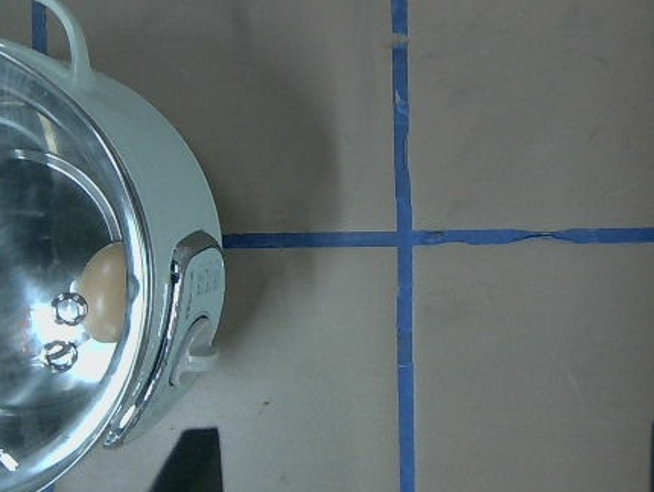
### If we only count the gripper's forward direction, how far is the pot seen at (x=57, y=259) from the fingertips?
10.9 in

### Relative to the gripper, is the pot seen at (x=57, y=259) on the left? (Y/N)
Y

